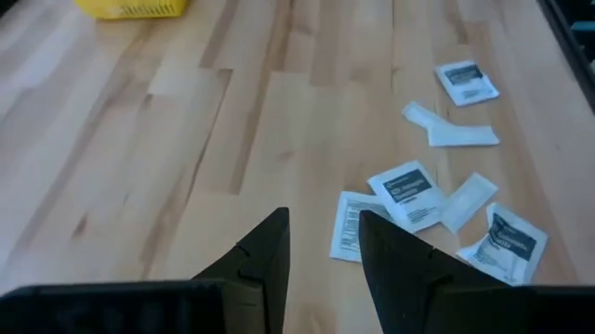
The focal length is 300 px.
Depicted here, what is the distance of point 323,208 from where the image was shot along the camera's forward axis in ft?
0.807

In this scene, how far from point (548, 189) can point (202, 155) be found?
29.8 centimetres

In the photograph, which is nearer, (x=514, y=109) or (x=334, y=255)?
(x=334, y=255)

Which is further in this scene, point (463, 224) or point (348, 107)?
point (348, 107)

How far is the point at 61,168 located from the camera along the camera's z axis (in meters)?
0.280

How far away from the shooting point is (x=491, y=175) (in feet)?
0.830

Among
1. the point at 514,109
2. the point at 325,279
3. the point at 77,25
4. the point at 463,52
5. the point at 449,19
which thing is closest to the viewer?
the point at 325,279

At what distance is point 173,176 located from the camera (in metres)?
0.269

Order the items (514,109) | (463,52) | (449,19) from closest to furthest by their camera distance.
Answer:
(514,109) → (463,52) → (449,19)

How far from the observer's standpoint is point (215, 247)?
0.766ft

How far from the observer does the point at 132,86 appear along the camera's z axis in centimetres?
33.3

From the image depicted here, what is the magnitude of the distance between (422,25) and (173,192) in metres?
0.339

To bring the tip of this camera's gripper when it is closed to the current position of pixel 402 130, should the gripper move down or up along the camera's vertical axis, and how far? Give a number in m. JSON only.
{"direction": "up", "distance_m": 0.056}

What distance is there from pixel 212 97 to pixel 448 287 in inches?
11.95

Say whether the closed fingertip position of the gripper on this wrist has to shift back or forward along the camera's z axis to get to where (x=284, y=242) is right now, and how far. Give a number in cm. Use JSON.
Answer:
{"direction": "back", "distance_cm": 2.5}

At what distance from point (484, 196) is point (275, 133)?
7.41 inches

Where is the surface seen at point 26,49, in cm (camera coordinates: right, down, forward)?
(-34.7, -15.3, 37.8)

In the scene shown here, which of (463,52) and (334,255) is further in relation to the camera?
(463,52)

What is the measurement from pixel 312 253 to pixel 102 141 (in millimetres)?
234

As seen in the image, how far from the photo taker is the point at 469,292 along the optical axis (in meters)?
0.049

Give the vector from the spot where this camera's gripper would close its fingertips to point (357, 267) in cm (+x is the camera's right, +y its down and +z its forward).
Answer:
(3.2, 5.3, 11.1)

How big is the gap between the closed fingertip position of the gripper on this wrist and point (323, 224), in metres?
0.132

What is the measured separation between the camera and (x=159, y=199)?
258 millimetres

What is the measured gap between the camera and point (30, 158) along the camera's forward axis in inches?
11.34

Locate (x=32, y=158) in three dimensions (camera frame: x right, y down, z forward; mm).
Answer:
(-259, -11, 288)

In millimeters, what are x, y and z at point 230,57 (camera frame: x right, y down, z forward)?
(-82, -132, 351)

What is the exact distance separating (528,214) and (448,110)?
0.376 ft
